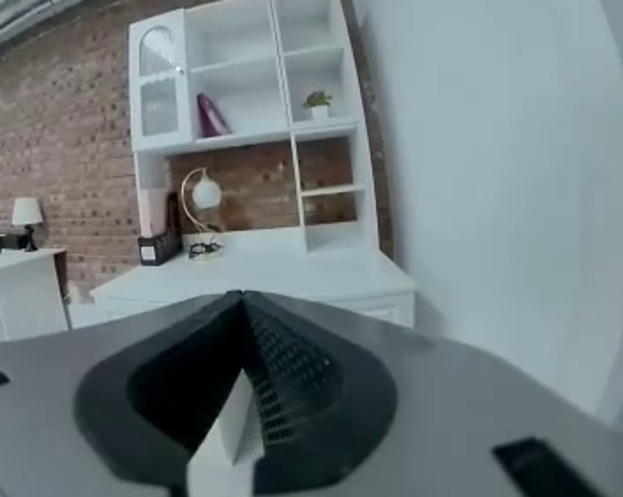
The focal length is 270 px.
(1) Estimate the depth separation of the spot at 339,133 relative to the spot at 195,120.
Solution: roughly 15.1 centimetres
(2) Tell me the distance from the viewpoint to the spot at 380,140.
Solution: roughly 131.3 centimetres
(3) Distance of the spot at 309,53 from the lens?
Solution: roughly 89.7 centimetres
